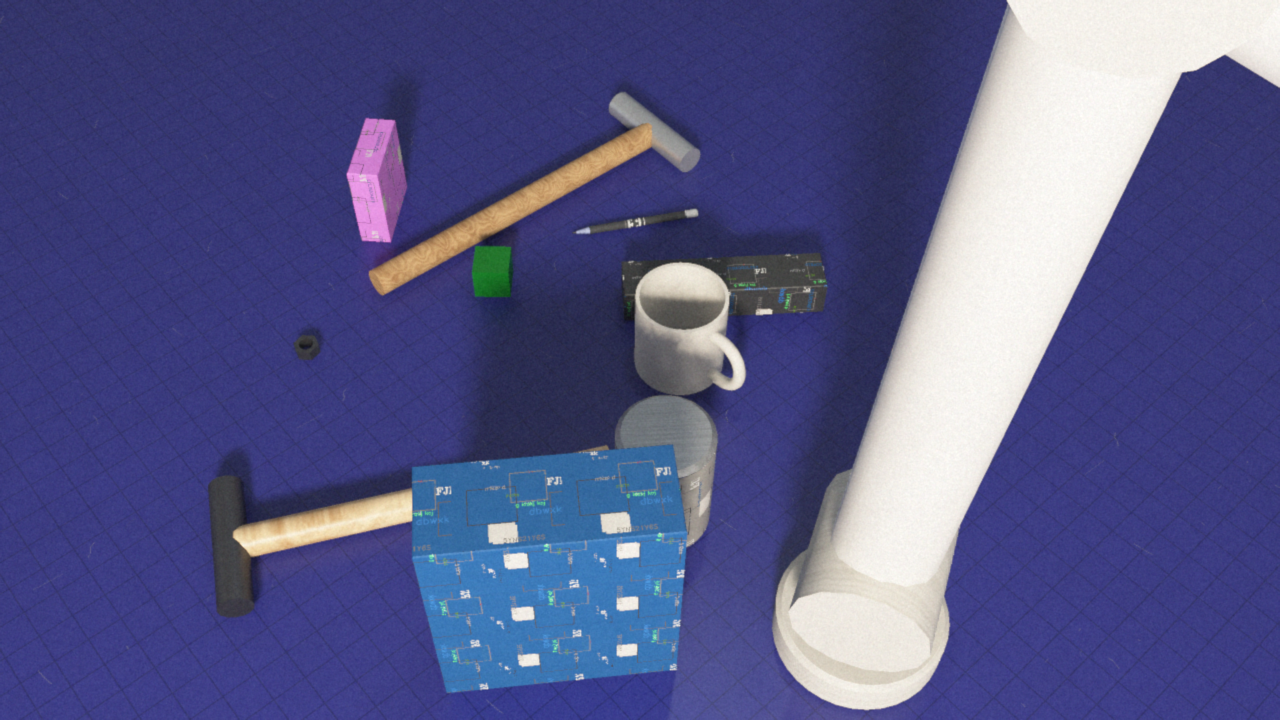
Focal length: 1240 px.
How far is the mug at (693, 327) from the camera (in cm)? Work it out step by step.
Physical size ≈ 7.5 cm
Endpoints: (635, 333), (726, 324)
Apparent size = √((726 − 635)² + (333 − 324)²) = 91 px
Depth = focal length × physical size ÷ apparent size = 1240 × 7.5 ÷ 91 = 102.2 cm
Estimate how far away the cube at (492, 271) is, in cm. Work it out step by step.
Physical size ≈ 4.4 cm
Endpoints: (492, 247), (492, 296)
Apparent size = 296 − 247 = 49 px
Depth = focal length × physical size ÷ apparent size = 1240 × 4.4 ÷ 49 = 111.3 cm
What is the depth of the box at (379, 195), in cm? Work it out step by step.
Physical size ≈ 11.2 cm
Endpoints: (365, 119), (388, 241)
Apparent size = √((388 − 365)² + (241 − 119)²) = 124 px
Depth = focal length × physical size ÷ apparent size = 1240 × 11.2 ÷ 124 = 112.0 cm
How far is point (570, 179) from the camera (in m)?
1.186
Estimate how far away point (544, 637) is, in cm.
83.2
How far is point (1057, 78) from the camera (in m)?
0.479
